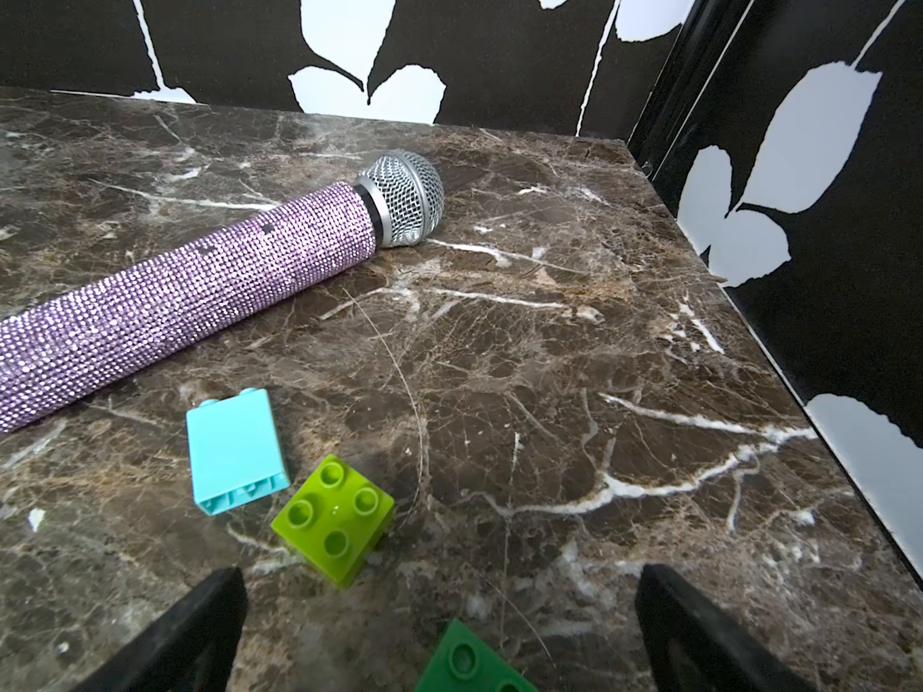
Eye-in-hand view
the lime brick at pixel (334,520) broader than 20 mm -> yep
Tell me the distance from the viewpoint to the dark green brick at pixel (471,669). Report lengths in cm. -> The camera is 12.2 cm from the dark green brick at pixel (471,669).
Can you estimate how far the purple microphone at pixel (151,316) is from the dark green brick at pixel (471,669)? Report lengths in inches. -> Best guess: 6.9 in.
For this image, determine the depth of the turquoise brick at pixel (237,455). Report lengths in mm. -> 155 mm or so.
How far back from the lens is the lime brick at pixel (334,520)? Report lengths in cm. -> 14.2 cm or so.
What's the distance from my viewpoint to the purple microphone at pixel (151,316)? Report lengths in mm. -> Maybe 168 mm.
